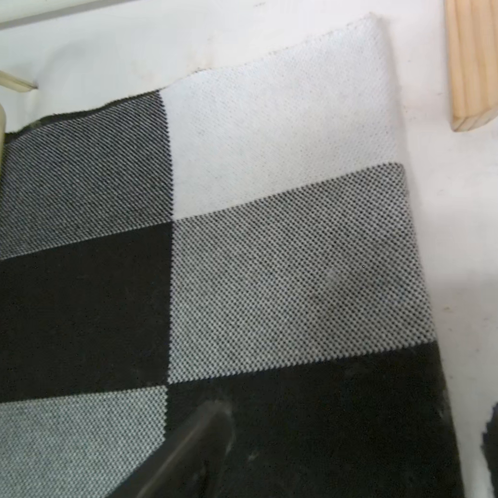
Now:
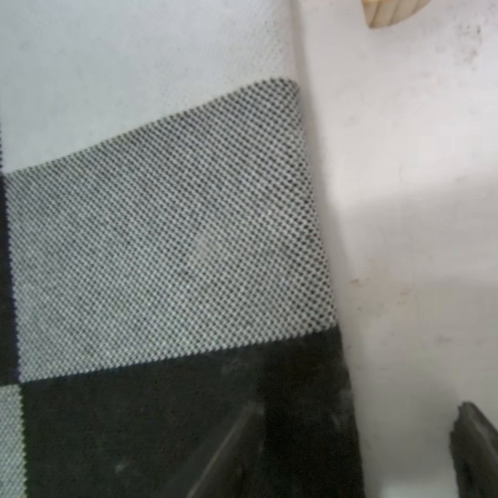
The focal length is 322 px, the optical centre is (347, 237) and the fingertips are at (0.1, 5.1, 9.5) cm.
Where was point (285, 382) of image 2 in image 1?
[398, 383]
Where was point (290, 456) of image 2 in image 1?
[402, 445]
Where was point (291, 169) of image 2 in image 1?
[403, 224]
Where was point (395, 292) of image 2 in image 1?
[479, 317]
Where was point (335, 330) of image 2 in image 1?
[436, 343]
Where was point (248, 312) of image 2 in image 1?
[366, 328]
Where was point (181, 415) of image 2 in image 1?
[308, 411]
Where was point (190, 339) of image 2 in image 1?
[319, 348]
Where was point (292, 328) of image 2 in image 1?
[404, 339]
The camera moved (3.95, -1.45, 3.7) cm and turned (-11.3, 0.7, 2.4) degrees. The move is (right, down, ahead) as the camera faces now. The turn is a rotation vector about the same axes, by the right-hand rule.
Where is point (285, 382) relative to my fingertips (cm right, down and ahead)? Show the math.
In image 1: (398, 383)
Lens distortion: small
Without the rotation = (398, 383) rotated by (11.3, -0.7, -2.4) degrees = (395, 310)
Disparity in x = 395 - 285 = 110 px
Pixels from centre = 395 - 347 = 48 px
Depth = (focal length * move right - pixels from centre * move ahead) / disparity = (322 * 3.95 - 48 * 3.7) / 110 = (1271.9 - 177.6) / 110 = 1094.3 / 110 = 9.9 cm
Right of the camera ~ -1.9 cm
Down from the camera ~ 4.2 cm
From the fingertips = (right, down, depth) - fingertips = (-1.9, 4.2, 9.9) - (0.1, 5.1, 9.5) = (-2.0, -0.9, 0.4) cm
Between the fingers? maybe
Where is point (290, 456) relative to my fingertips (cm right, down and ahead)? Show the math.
In image 1: (402, 445)
Lens distortion: small
Without the rotation = (402, 445) rotated by (11.3, -0.7, -2.4) degrees = (399, 362)
Disparity in x = 399 - 290 = 109 px
Pixels from centre = 399 - 347 = 52 px
Depth = (focal length * move right - pixels from centre * move ahead) / disparity = (322 * 3.95 - 52 * 3.7) / 109 = (1271.9 - 192.4) / 109 = 1079.5 / 109 = 9.9 cm
Right of the camera ~ -1.8 cm
Down from the camera ~ 6.3 cm
From the fingertips = (right, down, depth) - fingertips = (-1.8, 6.3, 9.9) - (0.1, 5.1, 9.5) = (-1.9, 1.2, 0.4) cm
Between the fingers? maybe
